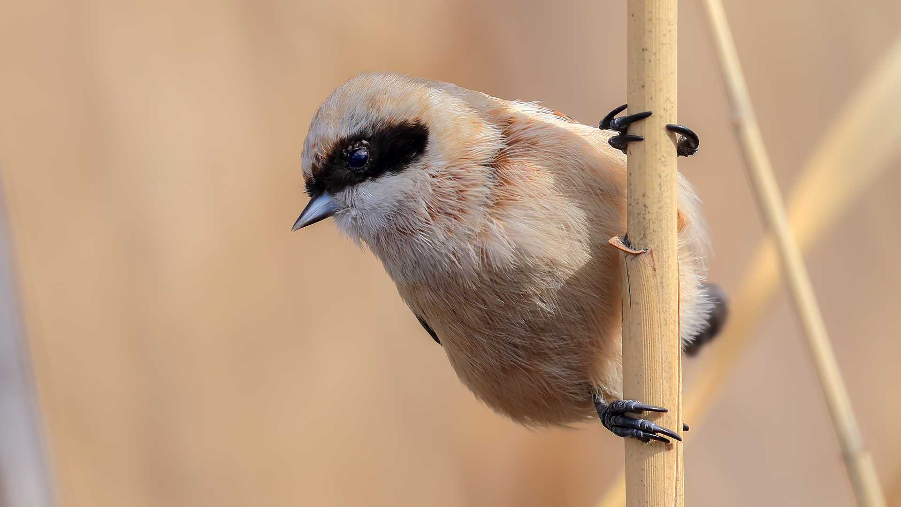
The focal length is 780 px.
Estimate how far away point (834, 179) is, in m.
0.09
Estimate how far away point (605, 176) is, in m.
0.08
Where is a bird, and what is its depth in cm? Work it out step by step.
Pixel: (501, 238)
Edge pixels: (335, 90), (677, 433)
Size in the image = sqrt((677 - 335)^2 + (433 - 90)^2) = 484 px
Actual size: about 5.3 cm
Depth = focal length * actual size / size in the image = 780 * 5.3 / 484 = 8.5 cm
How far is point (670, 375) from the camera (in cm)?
7.1
